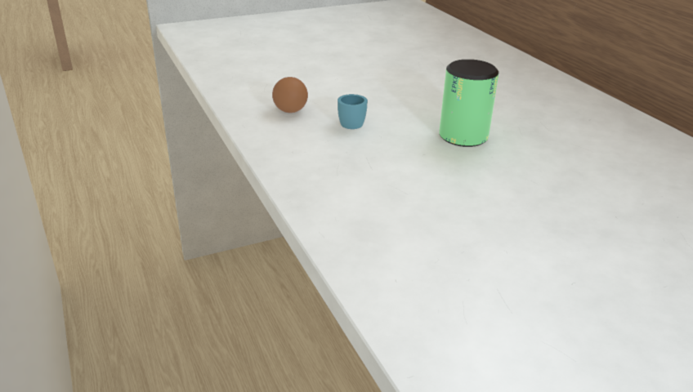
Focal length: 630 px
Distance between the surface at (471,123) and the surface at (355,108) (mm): 173
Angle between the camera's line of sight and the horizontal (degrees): 32
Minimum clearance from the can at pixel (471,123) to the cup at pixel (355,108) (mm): 112
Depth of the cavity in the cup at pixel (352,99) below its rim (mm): 34
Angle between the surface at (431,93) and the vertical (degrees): 90
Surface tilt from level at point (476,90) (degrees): 90
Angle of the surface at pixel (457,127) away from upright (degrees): 0
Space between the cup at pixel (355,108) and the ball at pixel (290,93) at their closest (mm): 56
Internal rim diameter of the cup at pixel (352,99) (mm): 36
